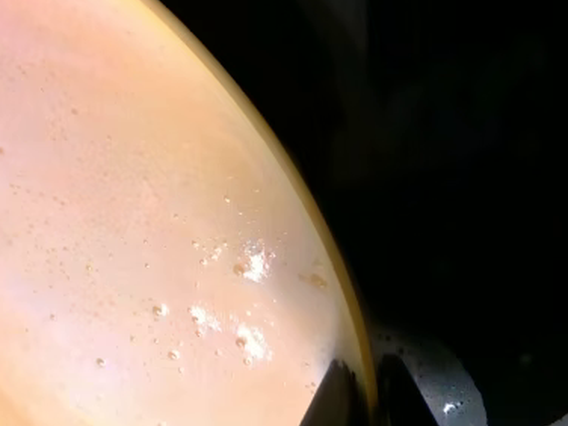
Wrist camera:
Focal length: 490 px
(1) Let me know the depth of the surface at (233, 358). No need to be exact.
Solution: 0.10 m
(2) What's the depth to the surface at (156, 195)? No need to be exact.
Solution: 0.10 m
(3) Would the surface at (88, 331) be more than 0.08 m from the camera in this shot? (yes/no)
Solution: yes
